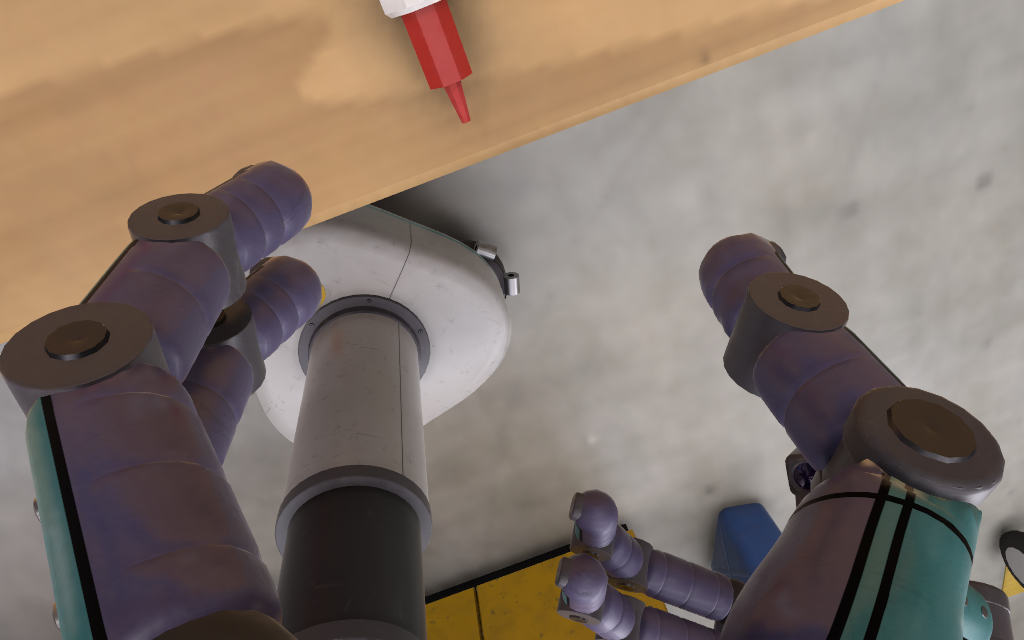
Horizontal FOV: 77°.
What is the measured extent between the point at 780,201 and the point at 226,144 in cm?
122.5

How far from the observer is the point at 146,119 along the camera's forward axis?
0.16 metres

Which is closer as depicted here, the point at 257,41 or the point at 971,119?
the point at 257,41

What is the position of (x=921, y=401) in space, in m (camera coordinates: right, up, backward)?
(0.041, -0.008, -0.065)

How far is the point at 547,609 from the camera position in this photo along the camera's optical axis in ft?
4.67

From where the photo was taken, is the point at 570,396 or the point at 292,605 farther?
the point at 570,396

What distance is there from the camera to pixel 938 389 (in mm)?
1553

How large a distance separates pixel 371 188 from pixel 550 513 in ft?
4.78

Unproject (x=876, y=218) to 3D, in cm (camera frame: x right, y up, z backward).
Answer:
(72.5, 20.2, -128.4)

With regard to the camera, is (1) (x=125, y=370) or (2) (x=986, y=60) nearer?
(1) (x=125, y=370)

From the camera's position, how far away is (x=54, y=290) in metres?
0.18

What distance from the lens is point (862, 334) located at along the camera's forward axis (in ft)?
4.68

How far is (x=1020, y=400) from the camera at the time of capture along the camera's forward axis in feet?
5.32

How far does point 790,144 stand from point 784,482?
0.88 meters

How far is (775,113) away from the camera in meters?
1.14

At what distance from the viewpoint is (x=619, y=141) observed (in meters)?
1.12

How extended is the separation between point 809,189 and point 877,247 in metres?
0.23

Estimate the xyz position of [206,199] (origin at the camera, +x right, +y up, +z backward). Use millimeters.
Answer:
(-36, 14, -76)

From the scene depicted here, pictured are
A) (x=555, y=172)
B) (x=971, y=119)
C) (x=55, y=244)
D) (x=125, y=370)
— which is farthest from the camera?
(x=971, y=119)

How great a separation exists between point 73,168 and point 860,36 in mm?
1251

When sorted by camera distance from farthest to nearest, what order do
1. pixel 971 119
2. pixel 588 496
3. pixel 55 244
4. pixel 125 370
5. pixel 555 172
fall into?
pixel 971 119 > pixel 555 172 > pixel 55 244 > pixel 588 496 > pixel 125 370

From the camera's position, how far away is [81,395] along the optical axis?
5.0 cm

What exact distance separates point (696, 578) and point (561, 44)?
0.485 feet
